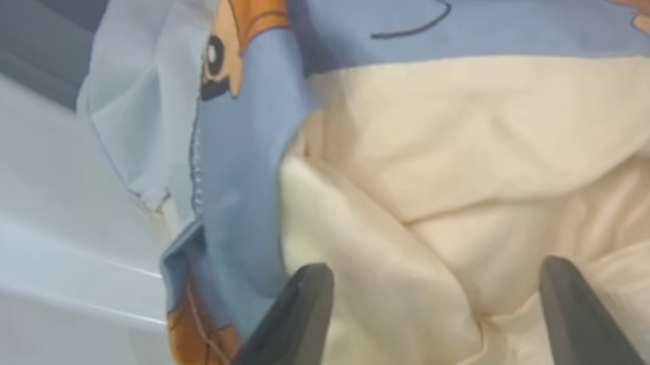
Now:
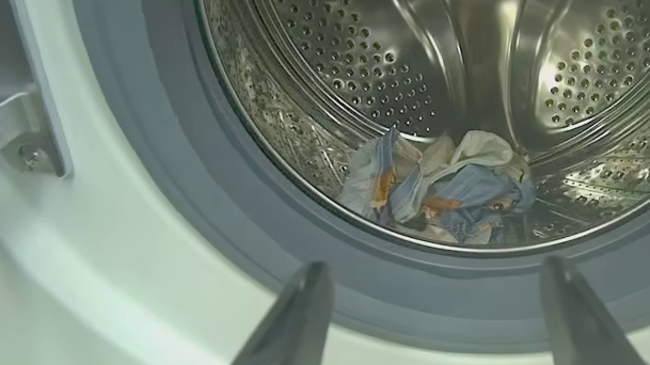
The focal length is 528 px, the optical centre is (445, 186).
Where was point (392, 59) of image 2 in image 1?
out of view
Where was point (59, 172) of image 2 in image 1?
out of view
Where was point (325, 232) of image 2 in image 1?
out of view
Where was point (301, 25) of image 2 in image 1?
out of view
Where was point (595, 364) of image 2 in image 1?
on the gripper
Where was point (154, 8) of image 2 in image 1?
out of view
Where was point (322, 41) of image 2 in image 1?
out of view
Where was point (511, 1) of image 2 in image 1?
out of view
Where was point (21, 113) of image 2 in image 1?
out of view
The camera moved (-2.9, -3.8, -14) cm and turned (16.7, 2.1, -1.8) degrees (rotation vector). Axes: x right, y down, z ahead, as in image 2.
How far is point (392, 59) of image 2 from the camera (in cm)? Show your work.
Same point in image 1: out of view, so can't triangulate
Estimated depth: about 52.2 cm
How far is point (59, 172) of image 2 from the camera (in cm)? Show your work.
Same point in image 1: out of view, so can't triangulate
Estimated depth: about 22.1 cm
